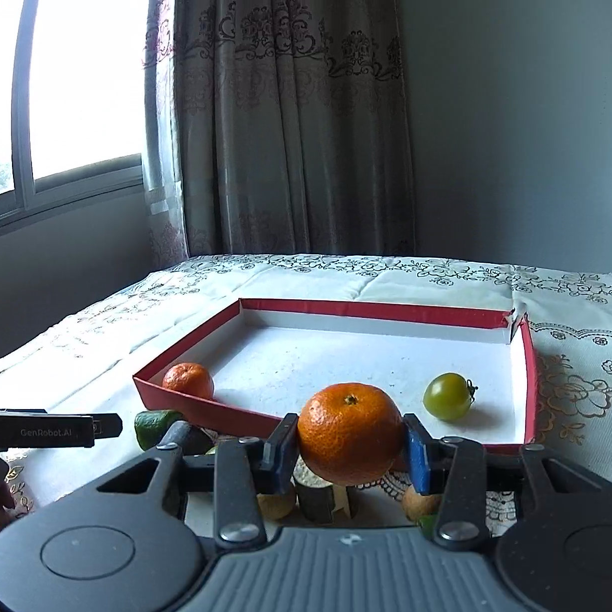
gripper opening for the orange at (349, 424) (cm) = 3.3
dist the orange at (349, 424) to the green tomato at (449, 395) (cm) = 16.3
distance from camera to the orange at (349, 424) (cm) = 11.0
